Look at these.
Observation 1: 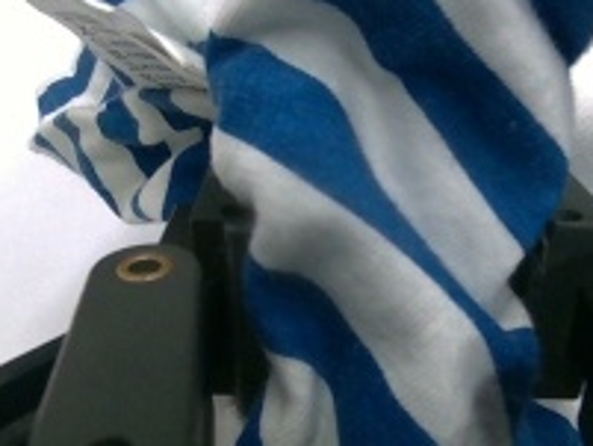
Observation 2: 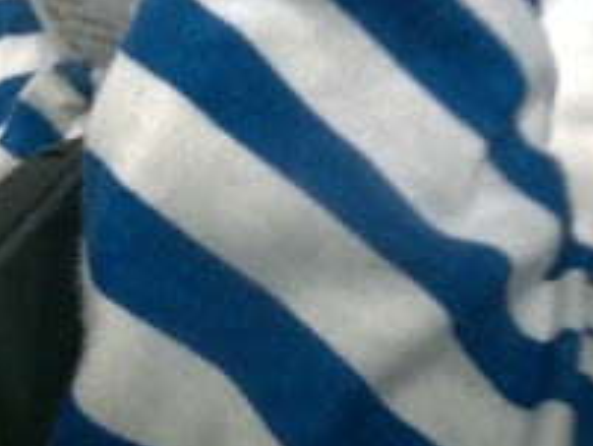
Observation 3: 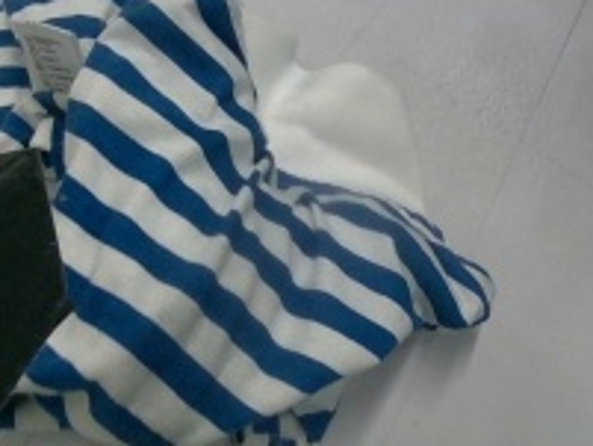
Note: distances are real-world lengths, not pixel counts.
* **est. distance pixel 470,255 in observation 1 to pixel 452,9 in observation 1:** 1 inch.
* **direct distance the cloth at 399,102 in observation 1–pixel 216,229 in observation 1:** 1 inch.
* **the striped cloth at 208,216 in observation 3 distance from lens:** 7 inches.
